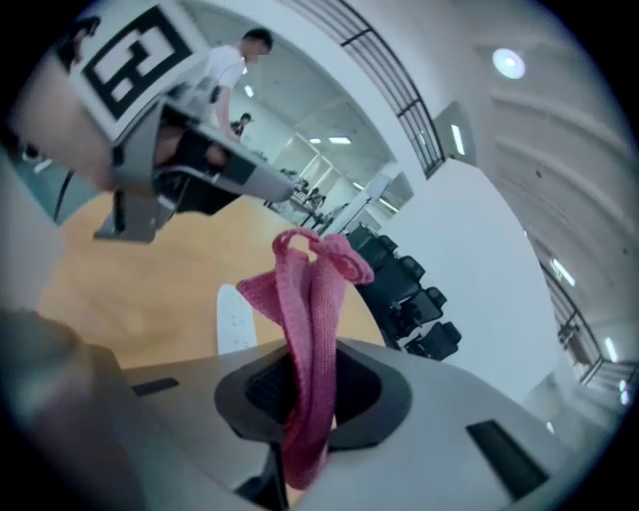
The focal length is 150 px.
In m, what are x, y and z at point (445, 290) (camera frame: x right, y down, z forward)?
(2.275, 0.491, 2.155)

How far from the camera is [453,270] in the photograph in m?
2.140

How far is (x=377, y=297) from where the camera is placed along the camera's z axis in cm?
190.4

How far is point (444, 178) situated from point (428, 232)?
5.163 feet

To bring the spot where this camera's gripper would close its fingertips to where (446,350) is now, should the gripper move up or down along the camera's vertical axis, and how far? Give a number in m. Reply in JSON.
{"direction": "down", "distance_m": 1.311}

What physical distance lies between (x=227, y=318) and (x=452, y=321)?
3046 millimetres

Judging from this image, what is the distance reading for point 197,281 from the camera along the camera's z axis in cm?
26.0

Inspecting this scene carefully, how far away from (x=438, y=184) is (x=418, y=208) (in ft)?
2.719

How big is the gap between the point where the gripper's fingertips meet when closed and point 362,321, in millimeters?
608

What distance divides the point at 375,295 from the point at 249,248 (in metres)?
1.851

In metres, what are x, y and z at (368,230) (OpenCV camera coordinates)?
(1.003, -0.637, 2.774)

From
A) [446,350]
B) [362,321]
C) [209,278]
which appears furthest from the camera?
[446,350]

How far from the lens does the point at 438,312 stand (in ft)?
5.708

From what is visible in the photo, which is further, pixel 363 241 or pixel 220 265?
pixel 363 241

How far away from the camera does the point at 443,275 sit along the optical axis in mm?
2257

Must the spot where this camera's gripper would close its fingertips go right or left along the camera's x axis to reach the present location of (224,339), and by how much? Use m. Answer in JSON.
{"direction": "left", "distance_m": 0.157}

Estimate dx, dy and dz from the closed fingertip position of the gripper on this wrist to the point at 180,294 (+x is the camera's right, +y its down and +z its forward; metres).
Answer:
(-0.243, 0.005, 0.110)

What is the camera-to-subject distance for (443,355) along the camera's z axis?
5.547 feet

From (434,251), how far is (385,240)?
1.168 m

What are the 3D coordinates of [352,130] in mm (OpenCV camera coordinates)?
(943, -3473, 3119)

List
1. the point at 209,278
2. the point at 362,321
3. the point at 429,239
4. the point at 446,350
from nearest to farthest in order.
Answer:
the point at 209,278 < the point at 362,321 < the point at 446,350 < the point at 429,239

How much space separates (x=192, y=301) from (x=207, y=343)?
8.3 centimetres

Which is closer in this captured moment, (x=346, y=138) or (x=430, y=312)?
(x=430, y=312)

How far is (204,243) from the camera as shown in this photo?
0.338 metres

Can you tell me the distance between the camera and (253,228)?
1.831 ft

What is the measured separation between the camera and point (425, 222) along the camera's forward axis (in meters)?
2.842

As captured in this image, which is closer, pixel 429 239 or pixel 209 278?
pixel 209 278
